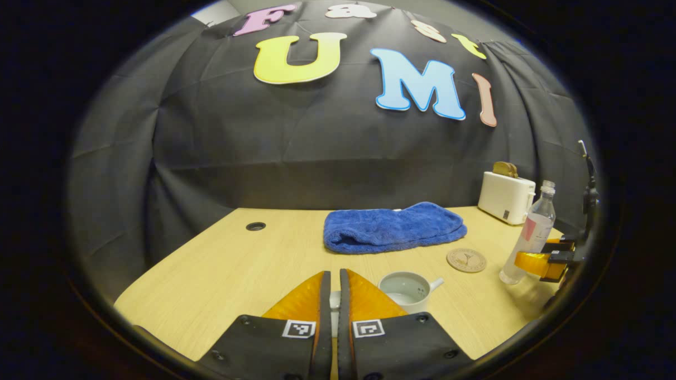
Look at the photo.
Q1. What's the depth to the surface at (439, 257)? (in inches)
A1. Along the camera's viewing axis, the surface at (439, 257) is 12.2 in out.

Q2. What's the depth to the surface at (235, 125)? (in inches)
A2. Along the camera's viewing axis, the surface at (235, 125) is 19.8 in out.

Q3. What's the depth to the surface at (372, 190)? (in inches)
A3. Along the camera's viewing axis, the surface at (372, 190) is 23.9 in out.

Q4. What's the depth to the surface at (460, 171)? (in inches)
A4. Along the camera's viewing axis, the surface at (460, 171) is 23.7 in out.

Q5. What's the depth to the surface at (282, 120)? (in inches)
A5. Along the camera's viewing axis, the surface at (282, 120) is 20.8 in out.

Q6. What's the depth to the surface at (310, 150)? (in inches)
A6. Along the camera's viewing axis, the surface at (310, 150) is 22.1 in out.

